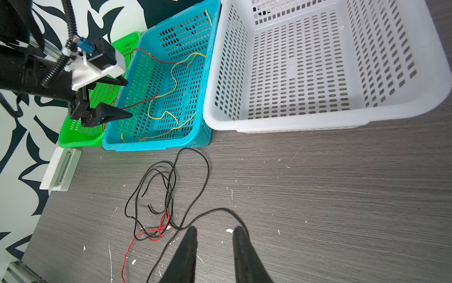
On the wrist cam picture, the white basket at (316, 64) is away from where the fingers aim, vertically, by 3.1 inches up.
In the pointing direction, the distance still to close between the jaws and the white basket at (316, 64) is 10.9 inches.
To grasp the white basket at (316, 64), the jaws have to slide right.
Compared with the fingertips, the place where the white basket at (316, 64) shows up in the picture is higher.
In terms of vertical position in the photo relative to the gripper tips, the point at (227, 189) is further up.
